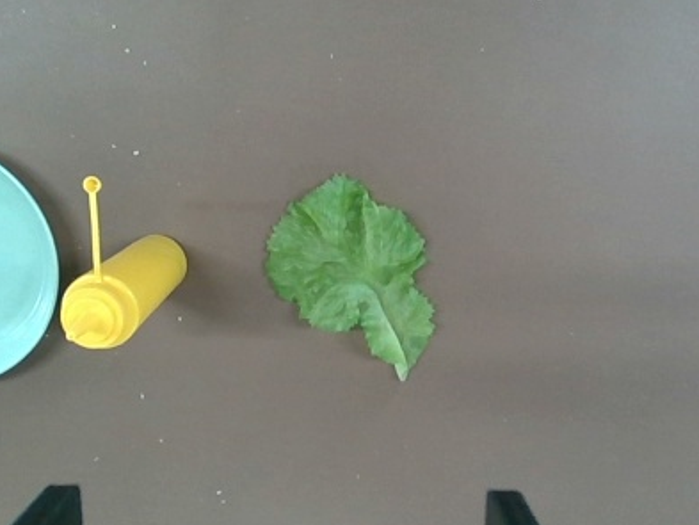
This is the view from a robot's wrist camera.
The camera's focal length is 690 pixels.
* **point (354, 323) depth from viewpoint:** 21.1 inches
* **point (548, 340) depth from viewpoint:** 22.4 inches
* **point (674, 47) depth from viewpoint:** 20.5 inches
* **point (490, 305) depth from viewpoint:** 22.1 inches
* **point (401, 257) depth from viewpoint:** 21.3 inches
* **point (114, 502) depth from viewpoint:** 23.4 inches
